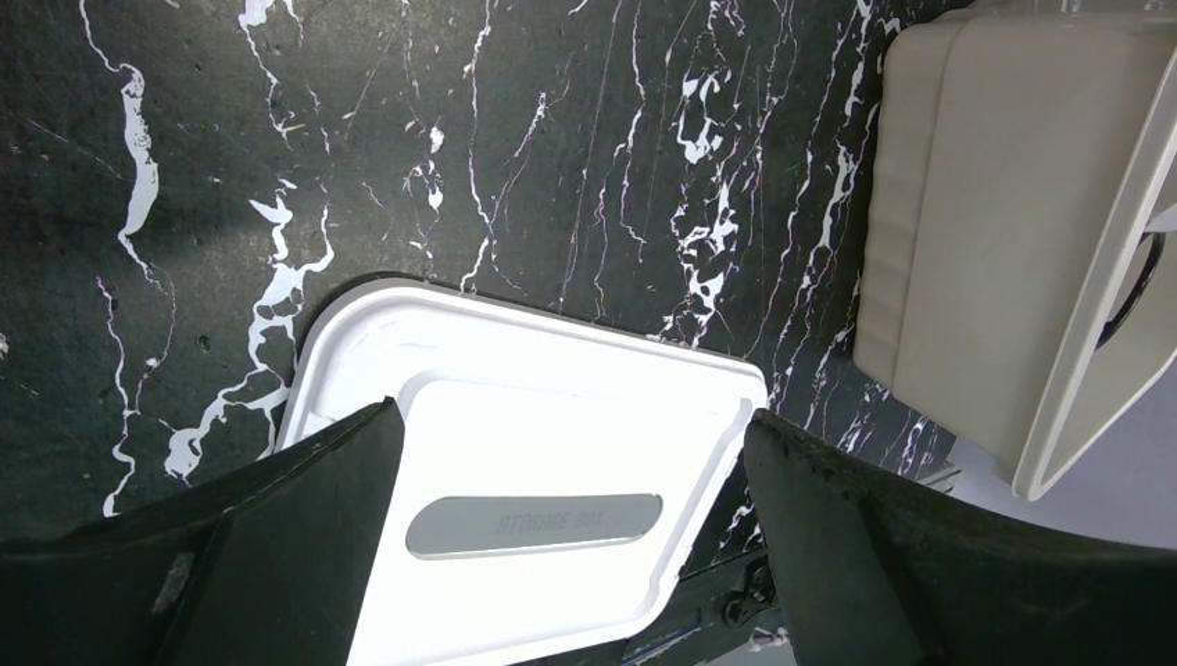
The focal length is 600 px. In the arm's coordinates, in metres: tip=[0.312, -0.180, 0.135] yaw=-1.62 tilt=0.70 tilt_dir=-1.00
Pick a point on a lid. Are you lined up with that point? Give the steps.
Lid: pixel (573, 419)
Going straight down, the gripper lands at: (402, 266)
Offset right in the picture ≈ 0.072 m
Offset up in the picture ≈ -0.092 m
Picture right, in the arm's axes = (cos(yaw), sin(yaw)) = (cos(-1.62), sin(-1.62)) = (-0.049, -0.999)
Picture up, in the arm's axes = (-sin(yaw), cos(yaw)) = (0.999, -0.049)
Move = offset right * picture right + offset up * picture up = 0.072 * (-0.049, -0.999) + (-0.092) * (0.999, -0.049) = (-0.095, -0.067) m
Target = tip + move = (0.312, -0.180) + (-0.095, -0.067) = (0.217, -0.247) m
Length of the move = sqrt((-0.095)^2 + (-0.067)^2) = 0.116 m
Lined up (within 0.02 m)? 0.116 >= 0.02, so no
